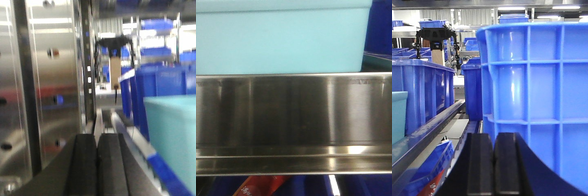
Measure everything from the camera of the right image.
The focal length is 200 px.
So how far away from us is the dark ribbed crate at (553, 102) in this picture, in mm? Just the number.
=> 204
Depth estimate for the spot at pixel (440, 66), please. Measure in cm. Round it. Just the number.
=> 61
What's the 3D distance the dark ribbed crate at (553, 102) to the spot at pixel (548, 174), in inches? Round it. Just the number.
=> 5
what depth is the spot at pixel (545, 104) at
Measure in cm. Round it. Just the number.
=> 20
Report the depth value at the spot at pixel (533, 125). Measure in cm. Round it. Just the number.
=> 21
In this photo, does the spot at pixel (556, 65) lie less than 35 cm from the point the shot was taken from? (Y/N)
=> Y
